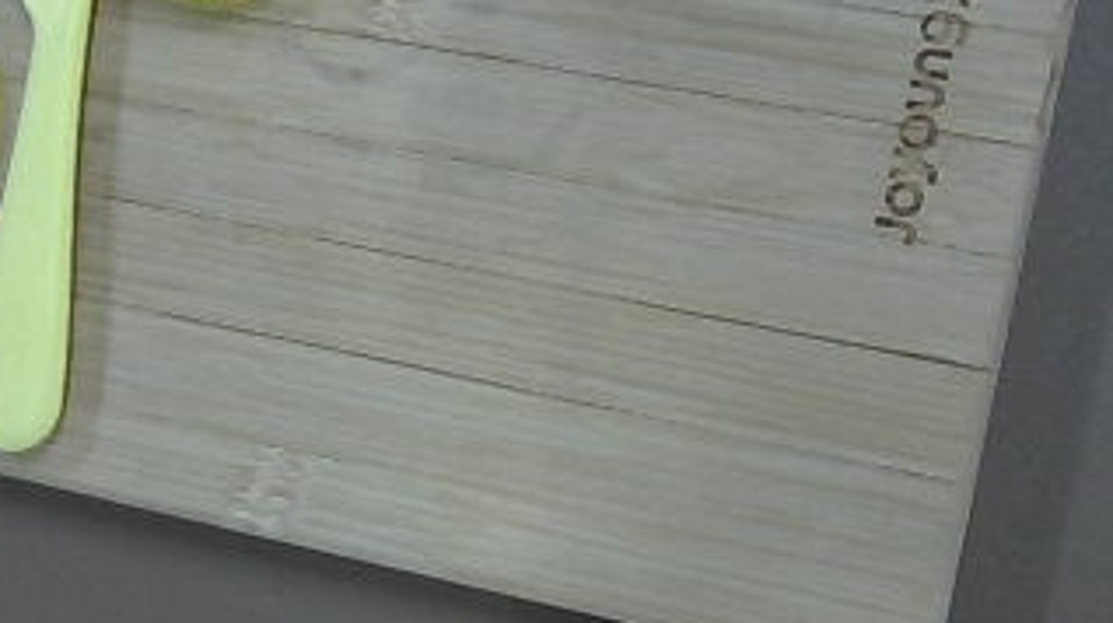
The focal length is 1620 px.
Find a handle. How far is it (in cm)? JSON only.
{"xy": [19, 355], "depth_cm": 35.1}
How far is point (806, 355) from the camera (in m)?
0.321
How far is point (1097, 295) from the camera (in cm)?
32.6
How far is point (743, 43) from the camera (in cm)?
33.0
